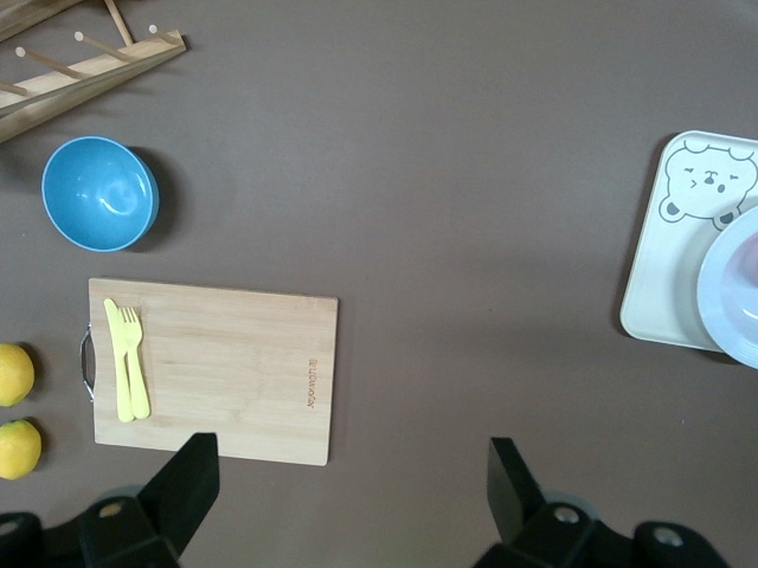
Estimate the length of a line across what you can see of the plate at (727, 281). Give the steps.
Physical size ≈ 16.3 cm
Edges: (727, 227), (727, 353)
Size in the image = 353 - 227 = 126 px
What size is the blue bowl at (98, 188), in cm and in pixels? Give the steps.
Physical size ≈ 12.9 cm
Edges: (60, 231), (135, 156)
Size in the image = √((135 - 60)² + (231 - 156)²) = 106 px
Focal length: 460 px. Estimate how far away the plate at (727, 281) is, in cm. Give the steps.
Distance from the camera = focal length · physical size / size in the image = 460 · 16.3 / 126 = 59.5 cm
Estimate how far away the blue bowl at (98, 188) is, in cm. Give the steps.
Distance from the camera = focal length · physical size / size in the image = 460 · 12.9 / 106 = 56.0 cm
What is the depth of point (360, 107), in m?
0.566
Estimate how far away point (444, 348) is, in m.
0.618
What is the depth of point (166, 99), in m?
0.571
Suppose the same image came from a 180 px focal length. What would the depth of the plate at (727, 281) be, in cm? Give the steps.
Distance from the camera = focal length · physical size / size in the image = 180 · 16.3 / 126 = 23.3 cm
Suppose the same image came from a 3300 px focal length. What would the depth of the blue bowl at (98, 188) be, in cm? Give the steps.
Distance from the camera = focal length · physical size / size in the image = 3300 · 12.9 / 106 = 401.6 cm
